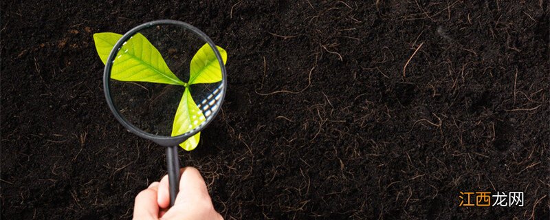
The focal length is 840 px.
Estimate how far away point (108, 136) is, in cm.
69.3
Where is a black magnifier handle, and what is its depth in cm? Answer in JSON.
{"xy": [172, 172], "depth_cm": 56.5}
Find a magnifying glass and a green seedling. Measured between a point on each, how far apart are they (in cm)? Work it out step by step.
Magnifying glass: pixel (166, 86), depth ≈ 60.4 cm
Green seedling: pixel (159, 72), depth ≈ 60.4 cm
Gap in the image plane ≈ 1.1 cm
Depth gap = 60.4 - 60.4 = 0.0 cm
Distance = √(gap in the image plane² + depth gap²) = √(1.1² + 0.0²) = 1.1 cm
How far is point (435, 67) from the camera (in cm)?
70.7
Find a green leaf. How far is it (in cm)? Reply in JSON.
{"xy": [135, 60], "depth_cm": 59.0}
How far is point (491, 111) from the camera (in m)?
0.710
